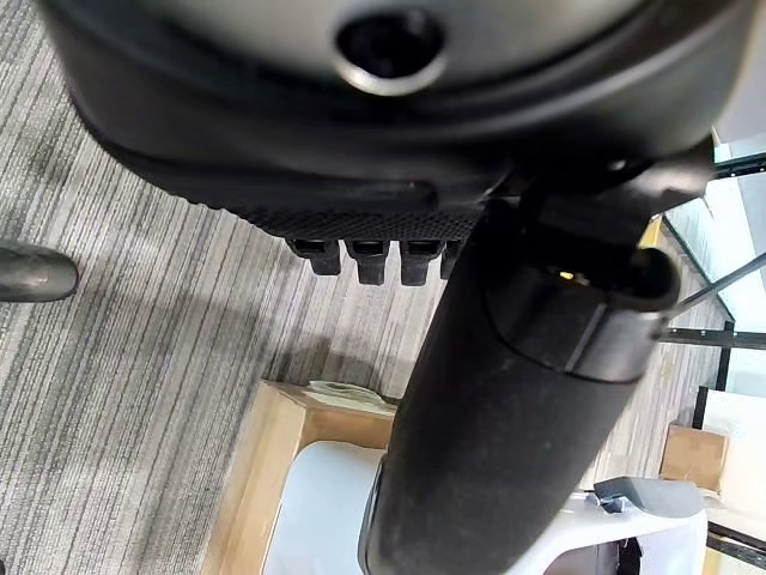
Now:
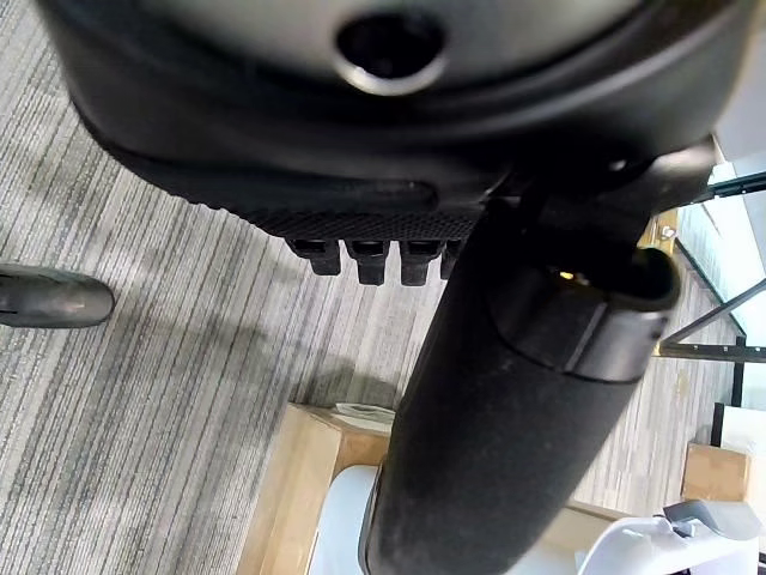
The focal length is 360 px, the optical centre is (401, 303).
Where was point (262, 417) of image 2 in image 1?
[235, 393]
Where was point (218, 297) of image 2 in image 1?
[187, 273]
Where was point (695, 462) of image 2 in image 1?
[675, 443]
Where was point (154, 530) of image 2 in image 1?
[126, 500]
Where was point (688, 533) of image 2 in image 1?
[618, 509]
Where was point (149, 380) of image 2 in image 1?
[116, 355]
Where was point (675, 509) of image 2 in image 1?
[606, 485]
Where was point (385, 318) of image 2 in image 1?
[363, 297]
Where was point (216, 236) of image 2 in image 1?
[184, 210]
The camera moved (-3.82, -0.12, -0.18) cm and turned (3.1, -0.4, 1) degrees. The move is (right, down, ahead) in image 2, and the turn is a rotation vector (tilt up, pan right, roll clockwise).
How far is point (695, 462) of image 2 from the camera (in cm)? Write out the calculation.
Match in image 1: (675, 443)
Lens distortion: small
With the camera's turn undone = (675, 443) rotated by (-3.1, 0.4, -1) degrees = (688, 462)
Shift in x = 688 - 695 = -7 px, too small to triangulate
Depth by eye ≈ 162.4 cm
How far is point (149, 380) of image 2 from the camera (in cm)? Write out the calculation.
Match in image 1: (116, 355)
Lens distortion: small
With the camera's turn undone = (116, 355) rotated by (-3.1, 0.4, -1) degrees = (118, 380)
Shift in x = 118 - 149 = -31 px
Pixels from centre = 118 - 401 = -283 px
Depth = (focal length * move right - pixels from centre * move ahead) / shift = (360 * (-3.82) - (-283) * (-0.18)) / (-31) = (-1375.2 - 50.94) / (-31) = -1426.14 / (-31) = 46.0 cm
